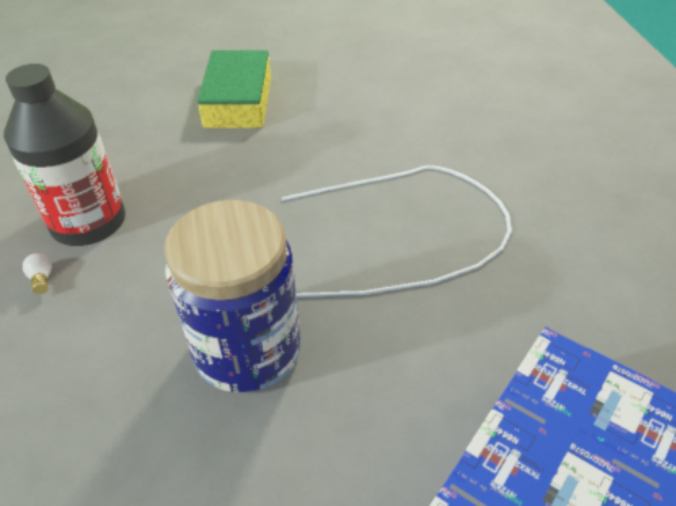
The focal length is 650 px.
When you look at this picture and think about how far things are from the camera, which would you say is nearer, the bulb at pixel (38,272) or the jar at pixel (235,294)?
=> The jar is closer.
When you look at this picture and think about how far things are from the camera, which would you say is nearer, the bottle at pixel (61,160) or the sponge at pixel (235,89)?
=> The bottle is closer.
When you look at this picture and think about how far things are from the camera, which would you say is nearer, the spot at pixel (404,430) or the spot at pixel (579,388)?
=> The spot at pixel (579,388) is closer.
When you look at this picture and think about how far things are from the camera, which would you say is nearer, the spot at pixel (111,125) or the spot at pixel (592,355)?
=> The spot at pixel (592,355) is closer.
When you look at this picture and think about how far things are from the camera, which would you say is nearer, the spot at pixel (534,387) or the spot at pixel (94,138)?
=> The spot at pixel (534,387) is closer.
